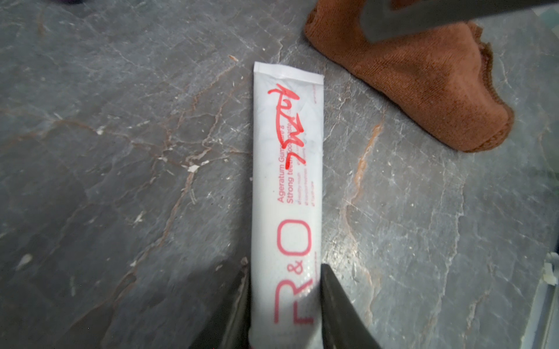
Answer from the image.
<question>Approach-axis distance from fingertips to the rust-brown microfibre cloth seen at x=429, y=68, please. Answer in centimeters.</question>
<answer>8.4cm</answer>
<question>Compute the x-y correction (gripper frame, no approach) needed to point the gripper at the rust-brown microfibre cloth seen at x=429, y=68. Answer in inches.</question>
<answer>3.9in to the right and 3.4in up</answer>
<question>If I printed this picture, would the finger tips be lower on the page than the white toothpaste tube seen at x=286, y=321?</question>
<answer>no</answer>
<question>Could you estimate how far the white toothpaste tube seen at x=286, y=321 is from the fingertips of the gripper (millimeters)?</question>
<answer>21mm</answer>
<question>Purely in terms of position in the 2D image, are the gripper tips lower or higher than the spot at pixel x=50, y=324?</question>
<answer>higher</answer>
